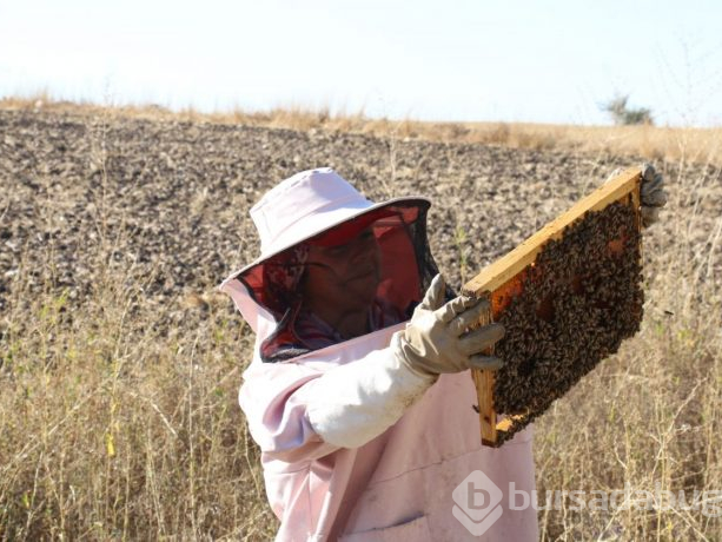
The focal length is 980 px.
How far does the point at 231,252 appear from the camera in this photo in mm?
8034

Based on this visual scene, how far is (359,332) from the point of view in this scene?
2.54 meters

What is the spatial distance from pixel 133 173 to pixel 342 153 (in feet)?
11.1

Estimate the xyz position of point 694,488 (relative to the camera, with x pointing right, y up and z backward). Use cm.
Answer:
(143, -93, -421)

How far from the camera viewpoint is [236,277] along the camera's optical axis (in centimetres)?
254

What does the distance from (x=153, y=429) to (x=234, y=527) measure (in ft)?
2.40

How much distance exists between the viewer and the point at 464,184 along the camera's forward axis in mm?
11863

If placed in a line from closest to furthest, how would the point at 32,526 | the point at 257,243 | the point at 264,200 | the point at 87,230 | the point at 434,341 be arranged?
the point at 434,341 → the point at 264,200 → the point at 32,526 → the point at 257,243 → the point at 87,230

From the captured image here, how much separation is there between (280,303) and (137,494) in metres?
1.77

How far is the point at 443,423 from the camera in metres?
2.49

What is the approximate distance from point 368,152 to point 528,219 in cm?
433

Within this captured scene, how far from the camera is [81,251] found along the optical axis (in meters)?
7.91

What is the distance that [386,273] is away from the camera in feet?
8.81

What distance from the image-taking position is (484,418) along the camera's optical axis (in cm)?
211

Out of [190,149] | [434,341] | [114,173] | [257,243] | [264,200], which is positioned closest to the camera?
[434,341]

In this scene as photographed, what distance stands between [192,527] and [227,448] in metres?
0.60

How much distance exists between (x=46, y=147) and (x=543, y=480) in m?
9.89

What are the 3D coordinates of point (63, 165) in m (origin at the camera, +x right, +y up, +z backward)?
(-3.40, 1.20, -11.23)

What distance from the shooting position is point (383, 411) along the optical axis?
2.04m

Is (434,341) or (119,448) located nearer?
(434,341)

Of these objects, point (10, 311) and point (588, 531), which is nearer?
point (588, 531)

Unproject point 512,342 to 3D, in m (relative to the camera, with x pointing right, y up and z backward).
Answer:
(0.34, -0.16, -2.22)

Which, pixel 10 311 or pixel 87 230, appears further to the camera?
pixel 87 230
